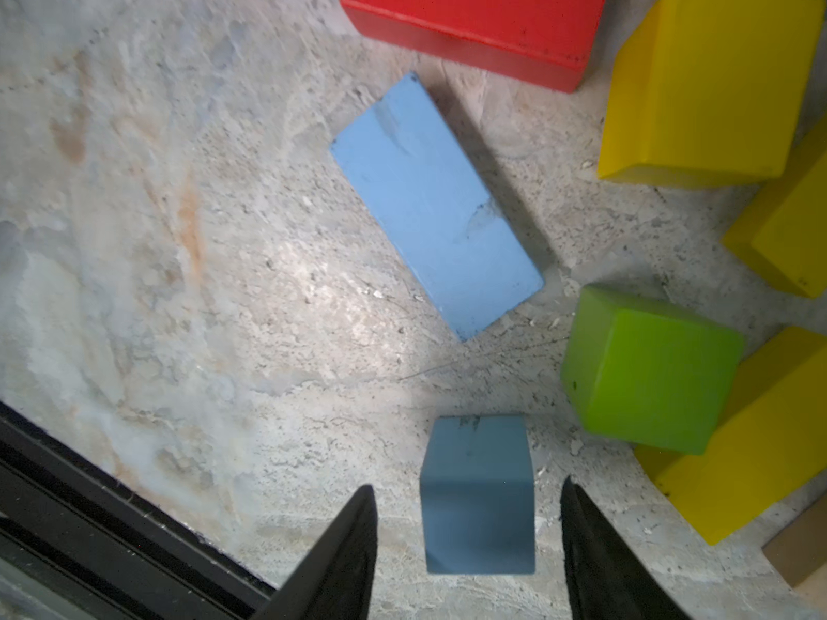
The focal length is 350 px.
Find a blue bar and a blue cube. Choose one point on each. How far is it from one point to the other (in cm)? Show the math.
Blue bar: at (433, 207), depth ≈ 9.1 cm
Blue cube: at (476, 494), depth ≈ 9.3 cm
Difference in the image plane ≈ 7.1 cm
Depth difference = 9.3 - 9.1 = 0.2 cm
Total distance = sqrt(difference in the image plane^2 + depth difference^2) = sqrt(7.1^2 + 0.2^2) = 7.1 cm
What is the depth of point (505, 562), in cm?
9.6
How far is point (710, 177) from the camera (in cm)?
8.3
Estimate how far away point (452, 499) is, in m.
0.09
